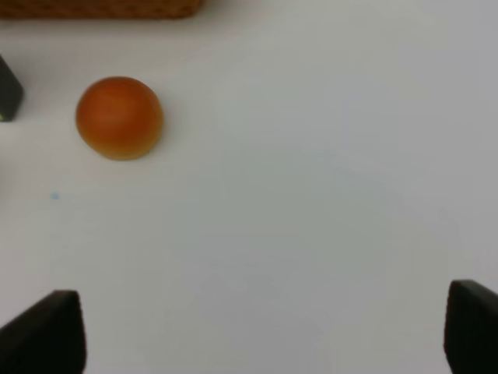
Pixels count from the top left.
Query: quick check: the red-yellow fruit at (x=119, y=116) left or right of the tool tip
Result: left
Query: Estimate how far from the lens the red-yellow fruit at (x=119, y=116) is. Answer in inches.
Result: 13.6 inches
